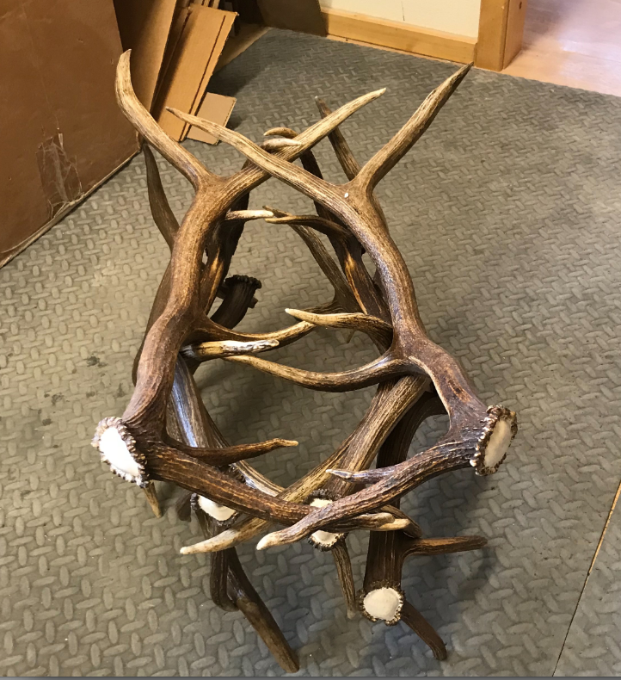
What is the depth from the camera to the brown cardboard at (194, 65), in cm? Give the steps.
Edges: (216, 8), (167, 134)
Real size parallel to the image plane ≈ 35.6 cm
Apparent size = √((216 − 167)² + (134 − 8)²) = 135 px
Focal length ≈ 710 px
Distance from the camera = focal length × real size ÷ apparent size = 710 × 35.6 ÷ 135 = 187.2 cm
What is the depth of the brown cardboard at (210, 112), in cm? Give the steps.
Edges: (222, 95), (201, 142)
Real size parallel to the image plane ≈ 13.6 cm
Apparent size = √((222 − 201)² + (142 − 95)²) = 51 px
Distance from the camera = focal length × real size ÷ apparent size = 710 × 13.6 ÷ 51 = 189.3 cm
